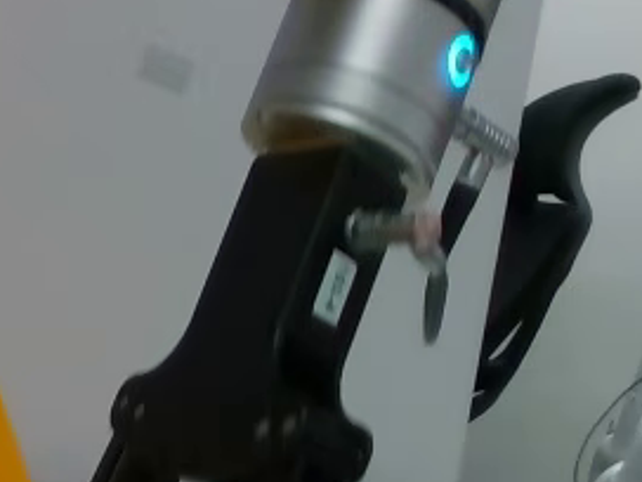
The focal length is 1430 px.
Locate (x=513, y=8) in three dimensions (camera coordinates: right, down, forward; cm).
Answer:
(10.6, -12.8, 83.1)

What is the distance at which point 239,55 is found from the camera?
832 millimetres

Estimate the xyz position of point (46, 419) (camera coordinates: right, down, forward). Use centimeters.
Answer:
(-16.3, 10.6, 84.1)

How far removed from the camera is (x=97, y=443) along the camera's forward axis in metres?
0.841

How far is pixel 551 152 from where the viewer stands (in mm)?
2087

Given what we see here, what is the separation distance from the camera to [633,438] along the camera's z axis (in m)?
1.921

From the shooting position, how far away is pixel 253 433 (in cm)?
41.8

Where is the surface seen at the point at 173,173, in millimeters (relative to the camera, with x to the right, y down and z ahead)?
(-85, -39, 835)

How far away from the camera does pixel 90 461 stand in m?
0.841

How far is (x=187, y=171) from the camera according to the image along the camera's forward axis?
835 mm

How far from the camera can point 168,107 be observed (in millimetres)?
834

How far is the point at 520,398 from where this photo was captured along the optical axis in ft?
8.063
